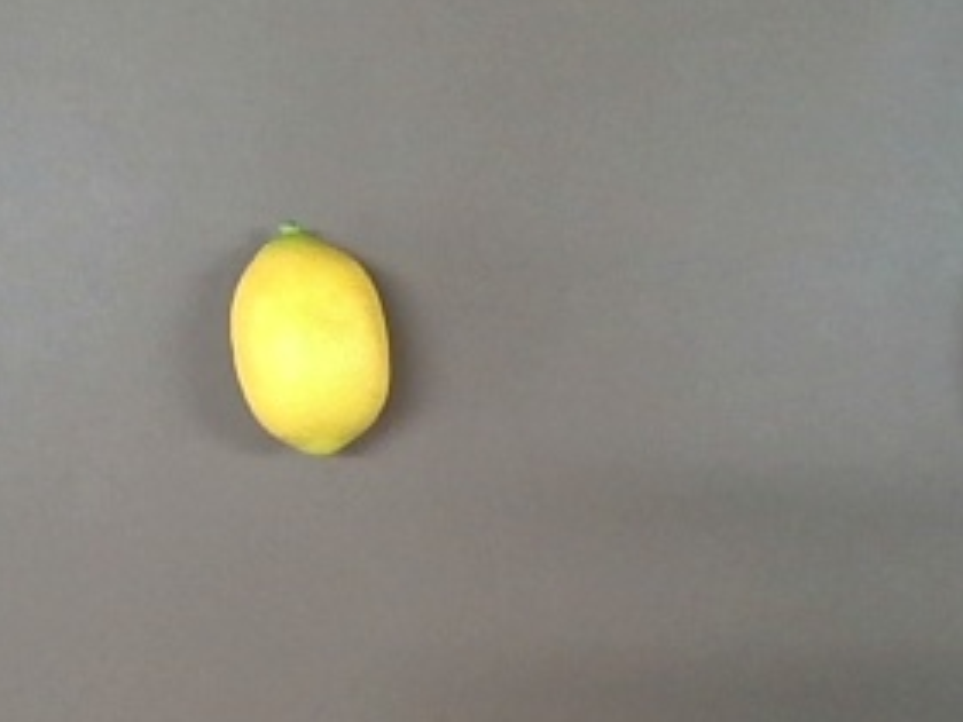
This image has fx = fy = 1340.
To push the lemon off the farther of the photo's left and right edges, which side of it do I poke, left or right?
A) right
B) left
B) left
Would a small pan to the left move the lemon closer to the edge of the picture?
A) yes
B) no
B) no
